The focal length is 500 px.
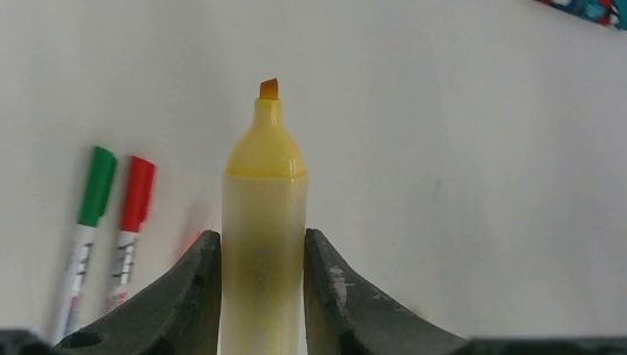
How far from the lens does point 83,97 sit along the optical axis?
0.26 meters

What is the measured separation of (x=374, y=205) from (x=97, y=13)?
0.696 feet

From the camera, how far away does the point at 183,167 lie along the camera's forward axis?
28.3 centimetres

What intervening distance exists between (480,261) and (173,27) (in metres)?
0.28

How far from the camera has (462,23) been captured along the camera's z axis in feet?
1.33

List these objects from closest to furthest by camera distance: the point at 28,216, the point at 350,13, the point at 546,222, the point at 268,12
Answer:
the point at 28,216
the point at 268,12
the point at 350,13
the point at 546,222

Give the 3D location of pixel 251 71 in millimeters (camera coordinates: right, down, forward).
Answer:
(-40, -66, 309)

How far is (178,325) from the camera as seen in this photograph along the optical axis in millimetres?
79

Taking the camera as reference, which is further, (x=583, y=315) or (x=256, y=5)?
(x=583, y=315)

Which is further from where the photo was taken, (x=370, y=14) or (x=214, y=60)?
(x=370, y=14)

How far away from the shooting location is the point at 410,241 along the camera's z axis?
0.36 m

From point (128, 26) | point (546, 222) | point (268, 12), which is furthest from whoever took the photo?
point (546, 222)

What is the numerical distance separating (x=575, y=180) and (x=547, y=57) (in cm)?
11.2

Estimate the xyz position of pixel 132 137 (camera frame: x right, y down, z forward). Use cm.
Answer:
(-10.1, -2.2, 26.9)

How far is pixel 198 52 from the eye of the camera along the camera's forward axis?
11.51 inches

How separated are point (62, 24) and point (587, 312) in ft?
1.54

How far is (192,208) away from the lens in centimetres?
28.4

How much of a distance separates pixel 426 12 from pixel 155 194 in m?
0.25

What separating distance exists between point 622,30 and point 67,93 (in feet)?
1.69

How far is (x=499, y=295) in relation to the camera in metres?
0.41

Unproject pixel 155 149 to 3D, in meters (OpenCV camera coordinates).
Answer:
(-0.090, -0.016, 0.276)

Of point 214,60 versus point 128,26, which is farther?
point 214,60

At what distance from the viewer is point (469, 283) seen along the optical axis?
1.281ft
